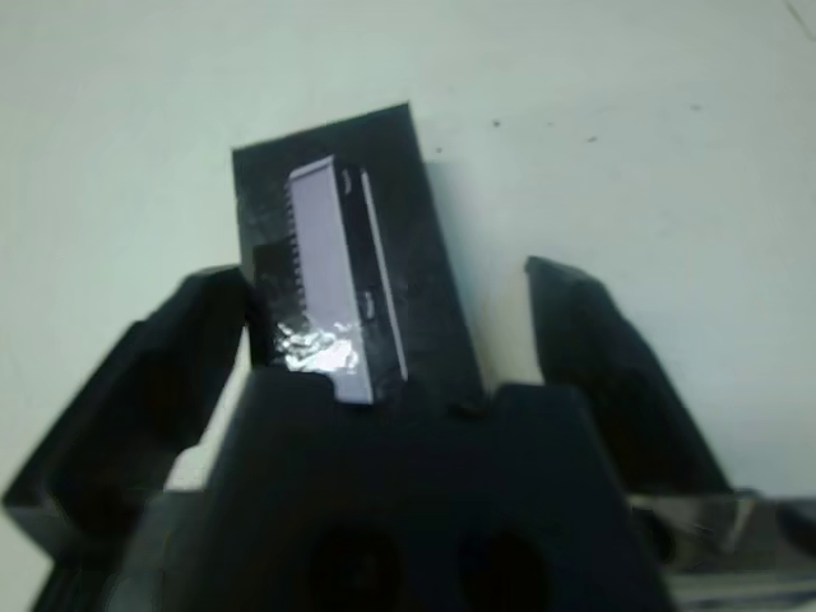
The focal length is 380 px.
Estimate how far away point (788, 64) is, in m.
0.119
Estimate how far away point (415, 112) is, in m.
0.131
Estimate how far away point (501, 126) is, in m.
0.126
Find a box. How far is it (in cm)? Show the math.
Location: (344, 255)
Edges: (265, 300), (445, 252)
Apparent span = √((445 - 265)² + (300 - 252)²) = 186 px
Actual span ≈ 4.8 cm
Distance from the camera = focal length · actual span / apparent span = 380 · 4.8 / 186 = 9.8 cm
